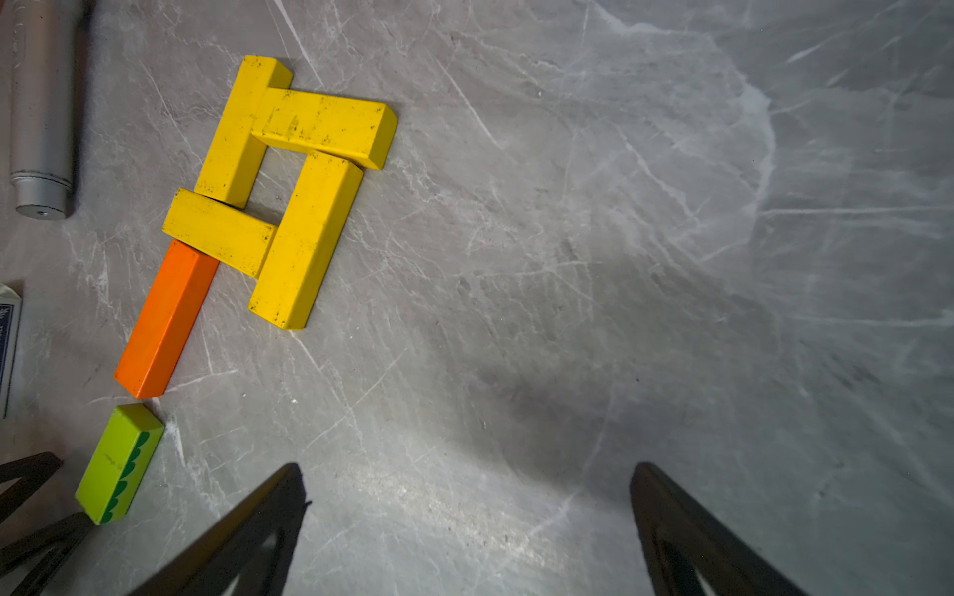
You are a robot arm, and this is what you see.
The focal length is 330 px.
Before I do anything, I need to know how wide the lime green block at (111, 481) is.
Answer: 3.2 cm, roughly.
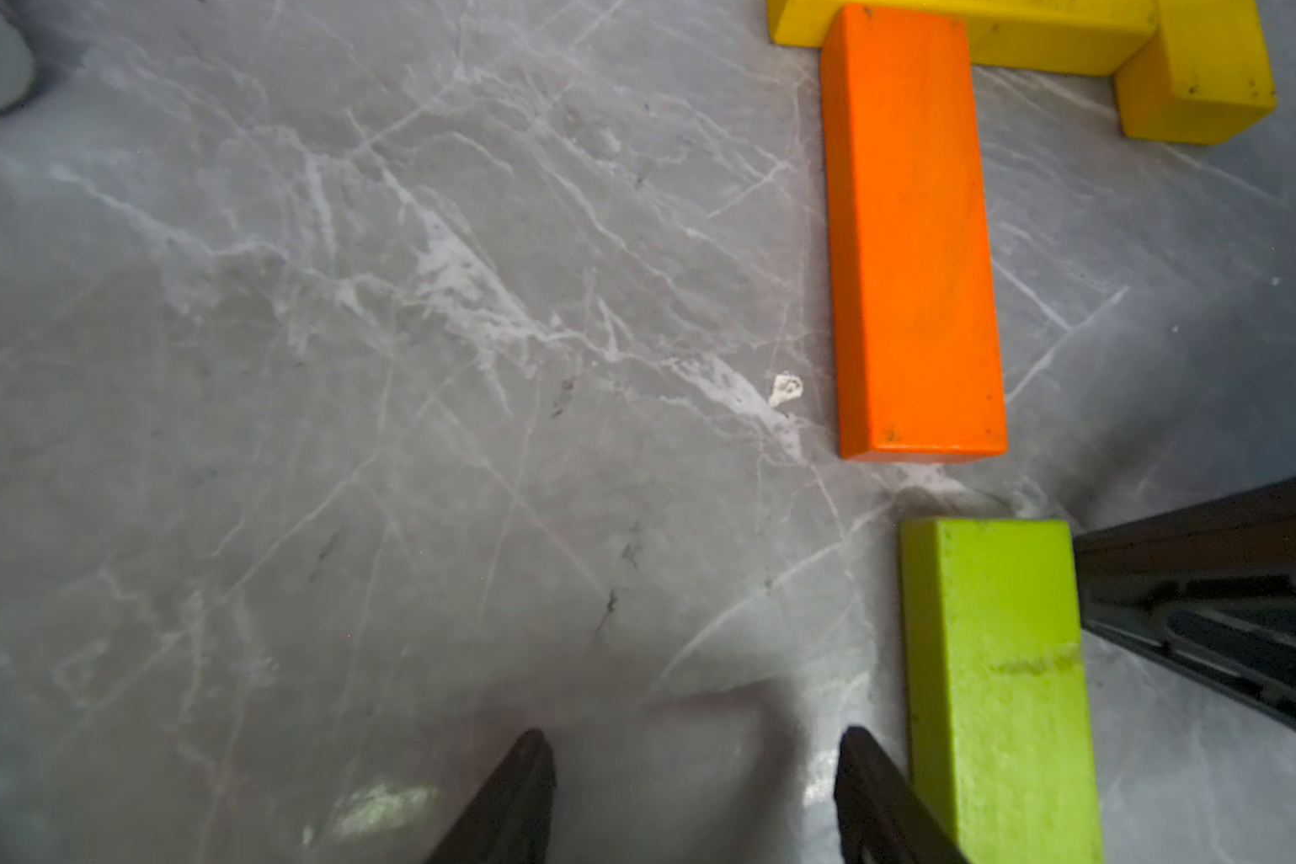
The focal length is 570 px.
Before I do anything, I need to know how wide the orange block at (910, 249) is.
Answer: 3.1 cm, roughly.
